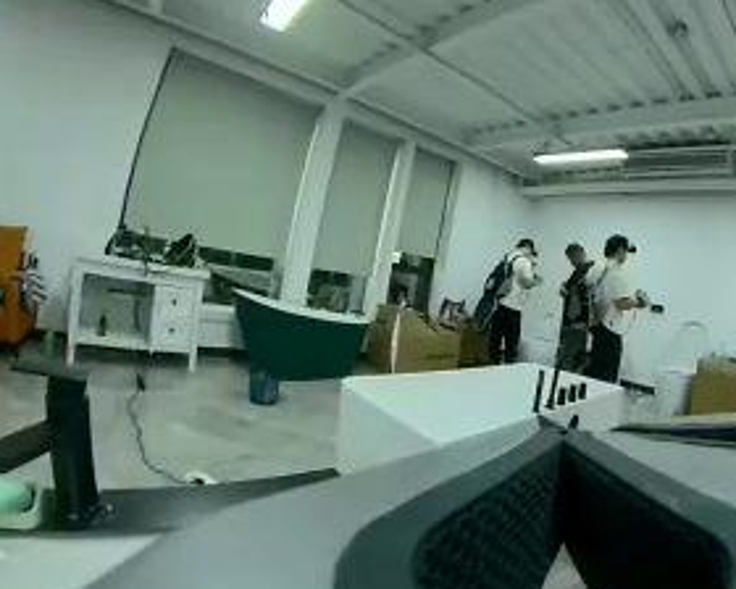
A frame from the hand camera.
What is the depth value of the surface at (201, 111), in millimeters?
about 3670 millimeters
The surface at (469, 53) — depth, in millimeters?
about 2871 millimeters
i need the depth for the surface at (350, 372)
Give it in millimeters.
about 3771 millimeters
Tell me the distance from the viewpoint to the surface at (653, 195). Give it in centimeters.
about 361.7 centimeters
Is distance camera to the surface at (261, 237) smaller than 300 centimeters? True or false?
false
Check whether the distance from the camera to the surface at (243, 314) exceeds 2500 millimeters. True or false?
true
